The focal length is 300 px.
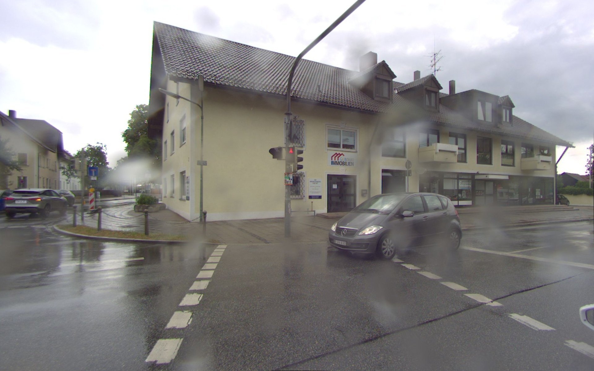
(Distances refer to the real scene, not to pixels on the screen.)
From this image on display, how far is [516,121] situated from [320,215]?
26587 mm

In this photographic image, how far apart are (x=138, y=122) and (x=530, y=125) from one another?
134 ft

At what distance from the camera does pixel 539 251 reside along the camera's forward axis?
7795 millimetres

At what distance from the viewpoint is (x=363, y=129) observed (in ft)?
61.8

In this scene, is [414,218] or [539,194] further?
[539,194]

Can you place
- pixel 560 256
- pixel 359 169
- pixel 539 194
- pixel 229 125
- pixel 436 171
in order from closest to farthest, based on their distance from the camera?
pixel 560 256, pixel 229 125, pixel 359 169, pixel 436 171, pixel 539 194

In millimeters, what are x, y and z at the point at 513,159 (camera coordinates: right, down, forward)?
(19209, -2489, 27382)

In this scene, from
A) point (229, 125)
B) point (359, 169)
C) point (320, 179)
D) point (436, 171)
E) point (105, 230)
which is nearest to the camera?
point (105, 230)

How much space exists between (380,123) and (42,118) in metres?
62.1

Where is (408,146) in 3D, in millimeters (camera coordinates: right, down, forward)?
(7432, -2716, 20804)

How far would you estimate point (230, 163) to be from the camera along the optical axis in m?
14.7

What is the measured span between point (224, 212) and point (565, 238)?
13.1 metres

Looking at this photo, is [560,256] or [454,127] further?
[454,127]

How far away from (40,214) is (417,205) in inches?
777

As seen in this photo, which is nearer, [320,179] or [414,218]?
[414,218]

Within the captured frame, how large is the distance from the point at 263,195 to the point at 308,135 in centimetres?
415

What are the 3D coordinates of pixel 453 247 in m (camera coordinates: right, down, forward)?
(4.21, 1.58, 8.33)

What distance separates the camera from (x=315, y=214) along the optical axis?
16.6 m

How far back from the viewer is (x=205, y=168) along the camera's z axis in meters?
14.2

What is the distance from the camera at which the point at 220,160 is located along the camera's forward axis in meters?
14.5

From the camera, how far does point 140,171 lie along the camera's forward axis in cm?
2399

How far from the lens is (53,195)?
1881 centimetres

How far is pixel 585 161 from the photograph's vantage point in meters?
38.8
